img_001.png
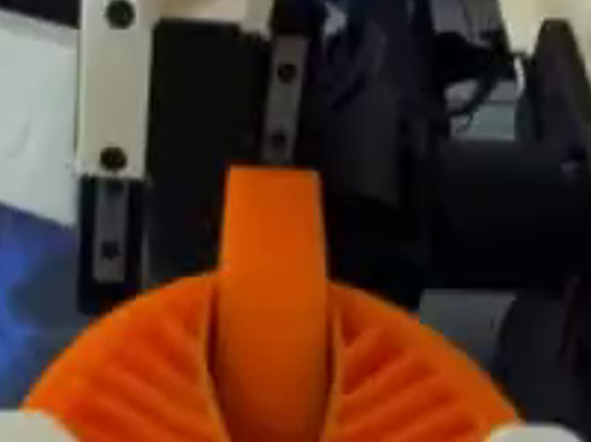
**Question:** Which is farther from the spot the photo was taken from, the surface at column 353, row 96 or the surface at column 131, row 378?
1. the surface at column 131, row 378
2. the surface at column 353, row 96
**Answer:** 2. the surface at column 353, row 96

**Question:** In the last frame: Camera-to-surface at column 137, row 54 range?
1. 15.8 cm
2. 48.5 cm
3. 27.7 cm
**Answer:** 3. 27.7 cm

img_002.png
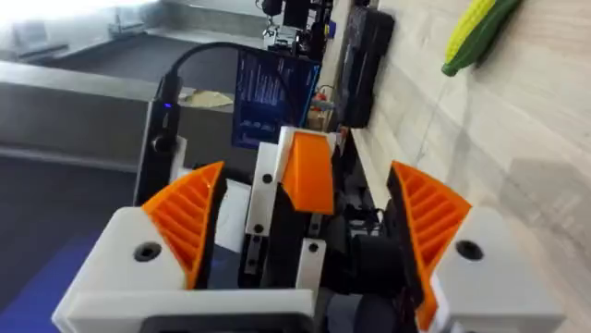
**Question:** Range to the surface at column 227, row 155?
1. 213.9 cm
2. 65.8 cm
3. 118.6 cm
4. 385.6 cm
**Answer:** 1. 213.9 cm

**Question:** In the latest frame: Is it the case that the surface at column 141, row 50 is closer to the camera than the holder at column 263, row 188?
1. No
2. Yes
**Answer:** 1. No

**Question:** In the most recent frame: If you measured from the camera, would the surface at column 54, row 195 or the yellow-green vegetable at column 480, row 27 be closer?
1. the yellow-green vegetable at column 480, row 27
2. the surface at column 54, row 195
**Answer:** 1. the yellow-green vegetable at column 480, row 27

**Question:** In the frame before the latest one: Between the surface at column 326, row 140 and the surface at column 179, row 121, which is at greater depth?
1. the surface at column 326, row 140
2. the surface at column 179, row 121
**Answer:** 1. the surface at column 326, row 140

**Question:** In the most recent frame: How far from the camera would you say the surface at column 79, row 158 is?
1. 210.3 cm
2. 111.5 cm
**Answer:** 1. 210.3 cm

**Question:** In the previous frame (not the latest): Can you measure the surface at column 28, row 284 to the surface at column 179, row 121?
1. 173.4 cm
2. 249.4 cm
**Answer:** 1. 173.4 cm

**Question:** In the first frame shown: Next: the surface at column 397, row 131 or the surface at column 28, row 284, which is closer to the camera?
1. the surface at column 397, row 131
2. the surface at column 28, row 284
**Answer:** 1. the surface at column 397, row 131

